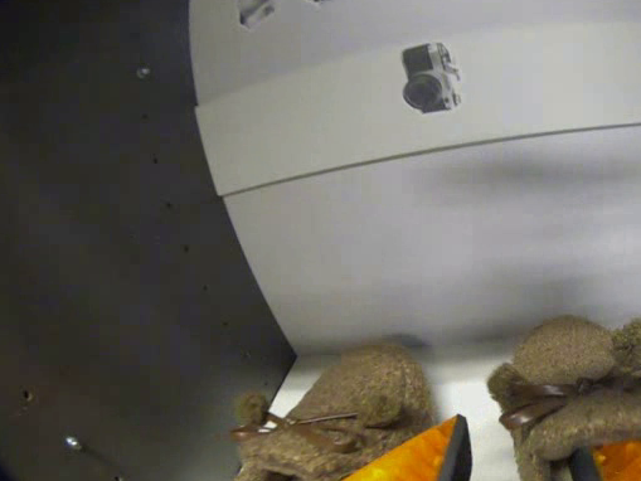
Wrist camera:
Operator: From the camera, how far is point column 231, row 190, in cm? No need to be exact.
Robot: Approximately 29 cm
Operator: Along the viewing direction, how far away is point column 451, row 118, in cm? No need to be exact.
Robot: Approximately 22 cm
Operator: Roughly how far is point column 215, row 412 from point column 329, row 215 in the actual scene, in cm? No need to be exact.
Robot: Approximately 16 cm
